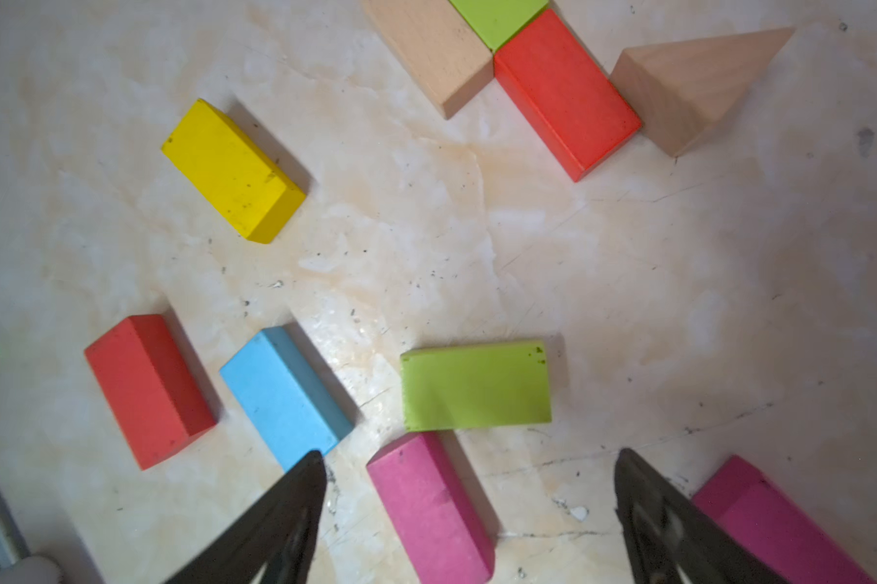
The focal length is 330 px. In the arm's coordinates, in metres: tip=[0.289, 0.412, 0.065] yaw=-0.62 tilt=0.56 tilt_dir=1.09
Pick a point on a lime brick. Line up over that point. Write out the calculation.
Lime brick: pixel (483, 385)
Going straight down, the gripper lands at: (474, 430)
Gap right in the image ≈ 0.004 m
Gap up in the image ≈ 0.017 m
Image right, in the arm's axes = (cos(yaw), sin(yaw)) = (cos(-0.62), sin(-0.62)) = (0.814, -0.581)
Image up, in the arm's axes = (-sin(yaw), cos(yaw)) = (0.581, 0.814)
Move = gap right × image right + gap up × image up = 0.004 × (0.814, -0.581) + 0.017 × (0.581, 0.814) = (0.013, 0.012) m
Goal = tip + move = (0.289, 0.412) + (0.013, 0.012) = (0.302, 0.424) m
Length of the move = √(0.013² + 0.012²) = 0.018 m
Lined up already (within 0.02 m)? 0.018 < 0.02, so yes
